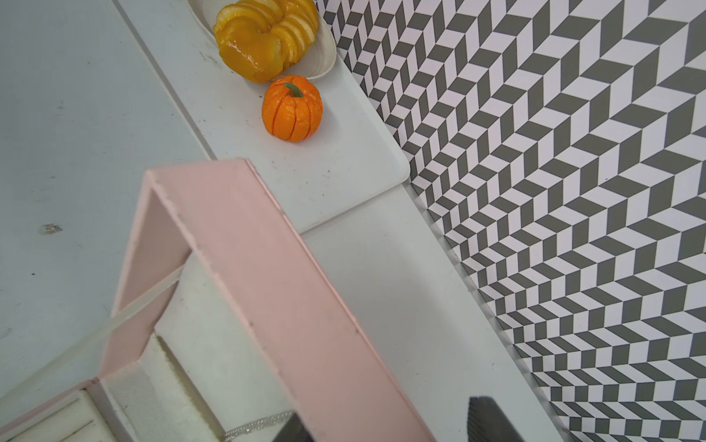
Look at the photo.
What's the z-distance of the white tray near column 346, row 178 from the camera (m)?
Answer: 0.433 metres.
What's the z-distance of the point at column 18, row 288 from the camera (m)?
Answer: 0.233 metres.
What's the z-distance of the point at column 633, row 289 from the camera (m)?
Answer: 0.309 metres.
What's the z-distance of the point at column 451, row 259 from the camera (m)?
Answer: 0.466 metres.
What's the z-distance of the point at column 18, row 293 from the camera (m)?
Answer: 0.231 metres.
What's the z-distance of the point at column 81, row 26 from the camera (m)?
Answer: 0.350 metres.
